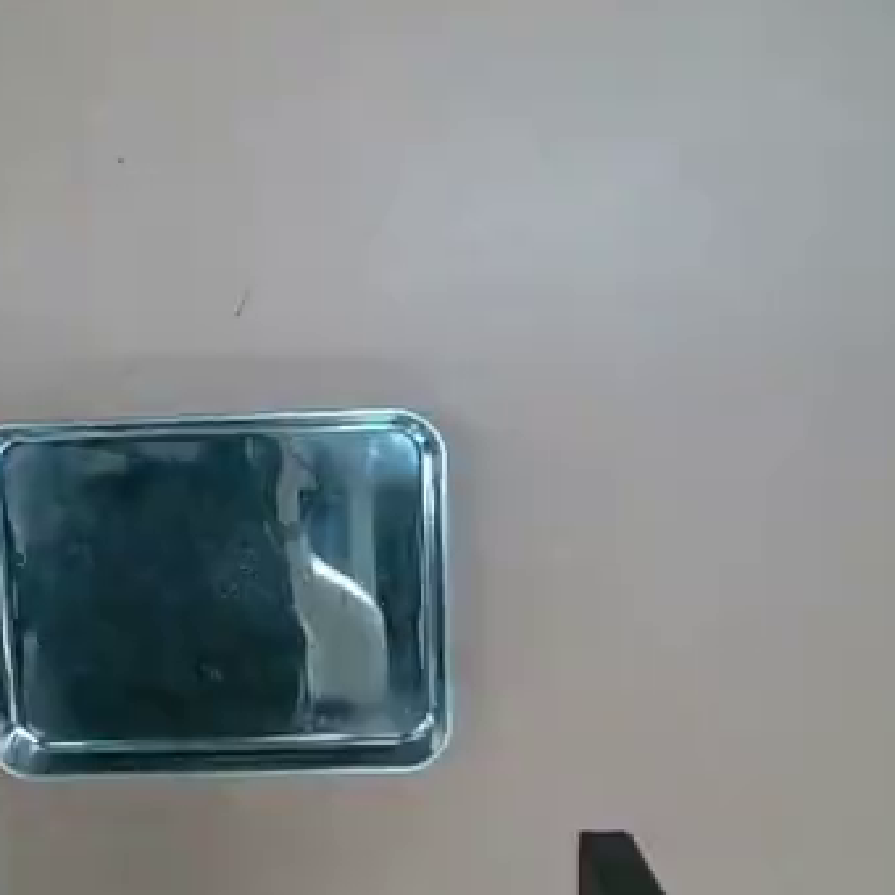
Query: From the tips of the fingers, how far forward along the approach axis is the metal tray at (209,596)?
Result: approximately 42 centimeters
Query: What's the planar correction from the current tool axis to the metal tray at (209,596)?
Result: left by 7 centimeters / down by 6 centimeters
